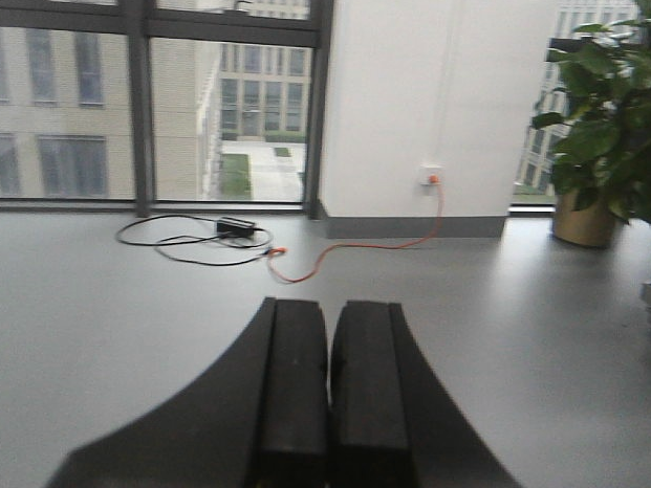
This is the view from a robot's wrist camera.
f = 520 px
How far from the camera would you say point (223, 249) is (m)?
2.25 m
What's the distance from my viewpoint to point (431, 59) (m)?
2.22 m
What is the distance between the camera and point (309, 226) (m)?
2.54 m
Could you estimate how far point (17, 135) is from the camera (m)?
2.38 m
